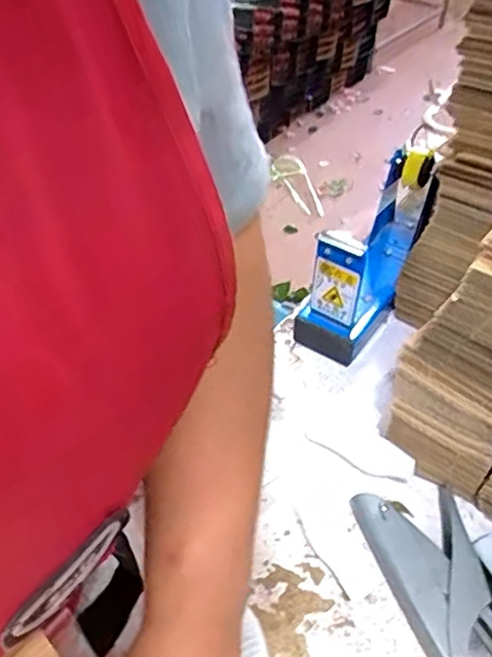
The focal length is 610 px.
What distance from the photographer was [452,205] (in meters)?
0.49

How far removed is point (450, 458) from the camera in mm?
434

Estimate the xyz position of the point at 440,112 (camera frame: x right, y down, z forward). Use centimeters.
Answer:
(61.7, -68.0, 198.4)

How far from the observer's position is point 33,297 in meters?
0.14

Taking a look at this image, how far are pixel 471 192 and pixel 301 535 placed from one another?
0.29 metres

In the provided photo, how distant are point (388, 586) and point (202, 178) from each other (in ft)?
1.07

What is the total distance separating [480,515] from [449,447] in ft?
0.20

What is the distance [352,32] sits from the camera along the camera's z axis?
258.0 cm

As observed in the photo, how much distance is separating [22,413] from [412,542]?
34.0 cm

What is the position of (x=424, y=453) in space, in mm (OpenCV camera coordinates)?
(133, 94, 447)

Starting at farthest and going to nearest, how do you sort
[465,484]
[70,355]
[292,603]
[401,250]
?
[401,250] → [465,484] → [292,603] → [70,355]

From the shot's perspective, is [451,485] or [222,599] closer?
[222,599]

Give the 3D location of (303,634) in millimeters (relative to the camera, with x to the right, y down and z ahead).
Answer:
(37, 197, 379)

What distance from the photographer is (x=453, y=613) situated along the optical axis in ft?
1.21

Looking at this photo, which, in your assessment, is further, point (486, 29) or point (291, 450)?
point (291, 450)

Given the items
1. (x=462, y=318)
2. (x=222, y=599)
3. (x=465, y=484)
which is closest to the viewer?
(x=222, y=599)

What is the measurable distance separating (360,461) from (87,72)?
0.38 m

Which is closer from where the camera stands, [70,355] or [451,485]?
[70,355]

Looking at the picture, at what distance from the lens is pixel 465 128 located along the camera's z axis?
449 millimetres

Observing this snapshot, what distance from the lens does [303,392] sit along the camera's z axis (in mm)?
525

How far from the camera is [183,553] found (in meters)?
0.28

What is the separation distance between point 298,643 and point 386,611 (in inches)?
2.48

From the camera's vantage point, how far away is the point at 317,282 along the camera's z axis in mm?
519
